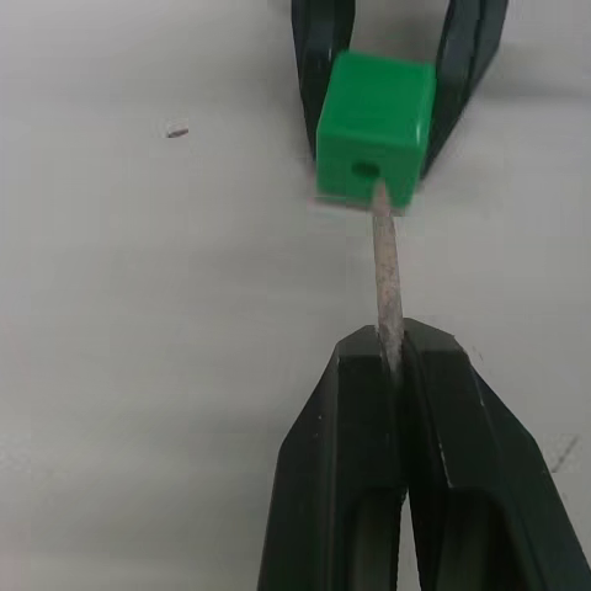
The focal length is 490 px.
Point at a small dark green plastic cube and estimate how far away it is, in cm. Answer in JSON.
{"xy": [372, 134], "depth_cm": 12.9}
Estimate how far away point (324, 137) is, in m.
0.131
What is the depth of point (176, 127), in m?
0.168
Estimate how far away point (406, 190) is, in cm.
14.2
